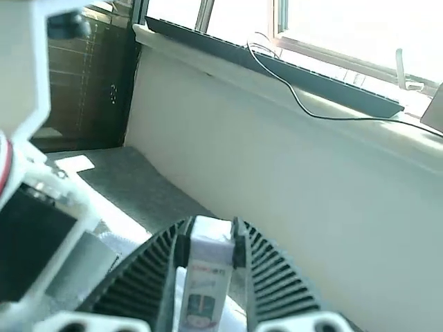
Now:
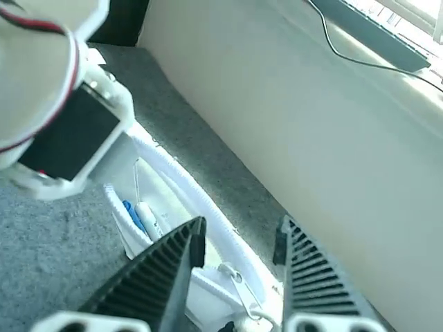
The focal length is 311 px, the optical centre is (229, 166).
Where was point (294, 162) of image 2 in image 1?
[298, 227]
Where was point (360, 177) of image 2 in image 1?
[371, 230]
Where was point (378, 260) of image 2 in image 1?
[416, 320]
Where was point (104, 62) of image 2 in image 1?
[93, 166]
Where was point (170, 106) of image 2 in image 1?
[163, 196]
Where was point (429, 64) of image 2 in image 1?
[403, 107]
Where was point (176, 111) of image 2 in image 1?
[169, 199]
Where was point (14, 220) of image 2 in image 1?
out of view
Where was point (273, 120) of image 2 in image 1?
[267, 189]
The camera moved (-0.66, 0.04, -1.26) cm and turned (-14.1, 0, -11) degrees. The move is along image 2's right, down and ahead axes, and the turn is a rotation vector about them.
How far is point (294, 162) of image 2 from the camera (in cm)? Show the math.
In image 1: (298, 227)
Lens distortion: small
Corrected for the turn = (298, 227) rotated by (14.1, 0, 11) degrees = (291, 162)
Disparity in x = 291 − 294 = -3 px, too small to triangulate
Depth ≈ 50.1 cm
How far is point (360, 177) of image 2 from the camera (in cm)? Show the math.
In image 1: (371, 230)
Lens distortion: small
Corrected for the turn = (371, 230) rotated by (14.1, 0, 11) degrees = (360, 178)
Disparity in y = 178 − 177 = 1 px, too small to triangulate
Depth ≈ 43.5 cm
